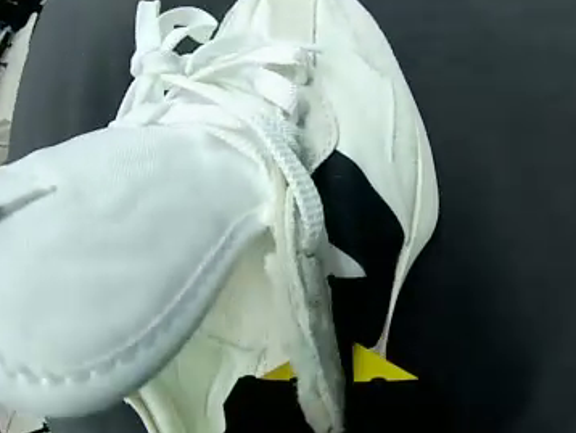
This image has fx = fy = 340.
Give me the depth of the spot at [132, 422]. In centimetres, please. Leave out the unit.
22.5
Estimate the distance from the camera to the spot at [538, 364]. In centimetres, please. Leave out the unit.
12.3
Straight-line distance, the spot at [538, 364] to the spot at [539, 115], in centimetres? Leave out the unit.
13.0
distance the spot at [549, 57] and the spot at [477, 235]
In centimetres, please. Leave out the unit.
11.3
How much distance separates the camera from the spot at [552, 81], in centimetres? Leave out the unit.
12.9
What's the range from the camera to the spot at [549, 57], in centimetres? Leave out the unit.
12.9
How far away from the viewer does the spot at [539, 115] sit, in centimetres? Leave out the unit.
13.2
